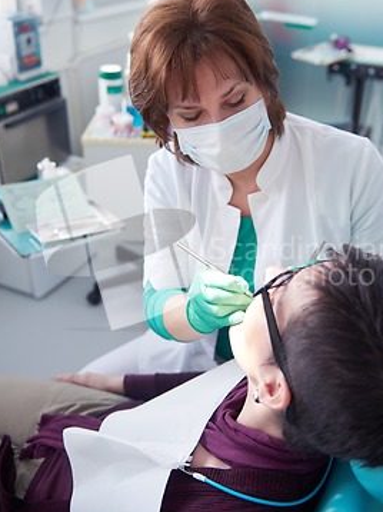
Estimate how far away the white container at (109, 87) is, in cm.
219.7
